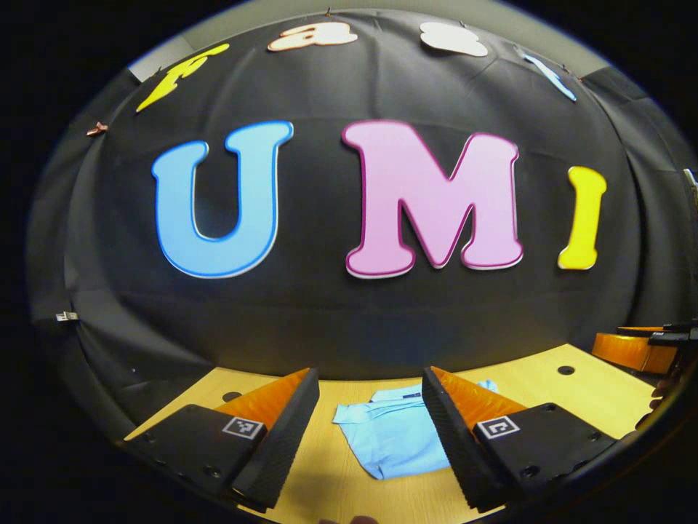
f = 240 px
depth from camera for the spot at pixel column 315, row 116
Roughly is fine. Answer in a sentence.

The camera is separated from the spot at pixel column 315, row 116 by 14 inches.

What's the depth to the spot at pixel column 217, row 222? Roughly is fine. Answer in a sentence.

In camera coordinates, the spot at pixel column 217, row 222 has a depth of 15 inches.

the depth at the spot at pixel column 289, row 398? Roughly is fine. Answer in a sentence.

The distance between the camera and the spot at pixel column 289, row 398 comes out to 4 inches.

